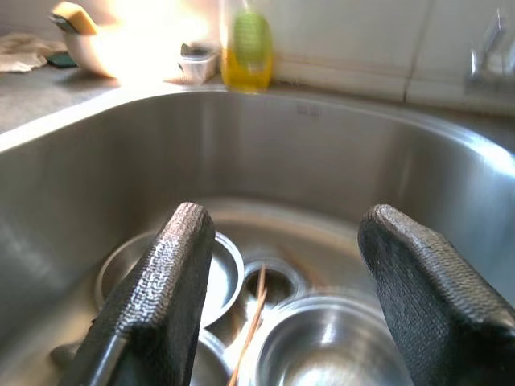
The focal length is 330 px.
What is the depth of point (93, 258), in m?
0.382
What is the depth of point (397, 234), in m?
0.079
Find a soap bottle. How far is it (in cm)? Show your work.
Position in the image: (245, 36)
Opposite edges: (221, 45), (271, 45)
Size in pixels = 271 - 221 = 50 px
Physical size ≈ 6.6 cm
Depth = focal length · physical size / size in pixels = 330 · 6.6 / 50 = 43.6 cm
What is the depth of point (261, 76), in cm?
43.0
